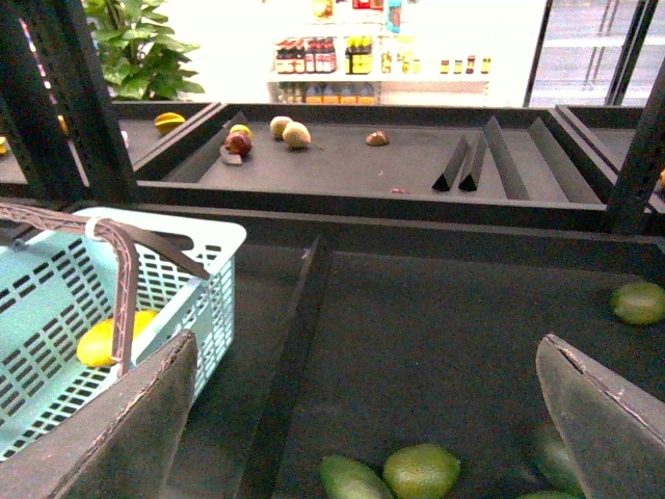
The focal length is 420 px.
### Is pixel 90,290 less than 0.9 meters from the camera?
yes

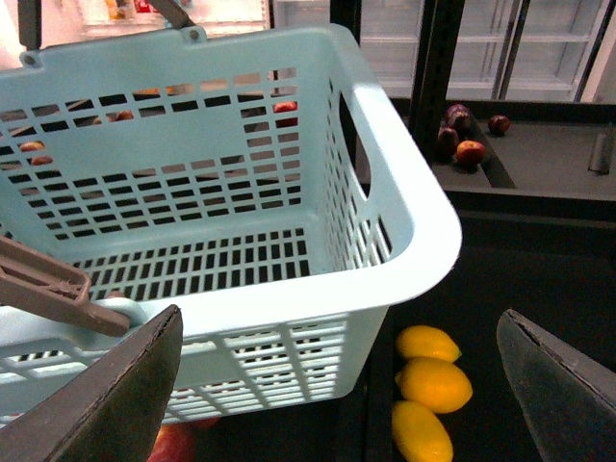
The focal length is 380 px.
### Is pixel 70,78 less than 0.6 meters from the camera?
yes

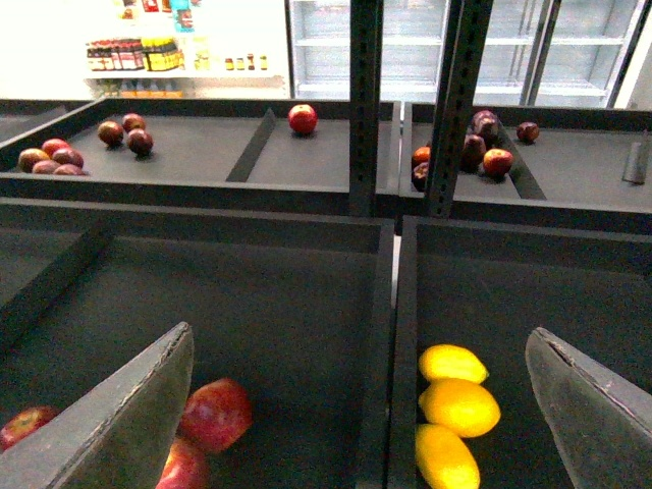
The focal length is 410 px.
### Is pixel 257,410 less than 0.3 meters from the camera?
no

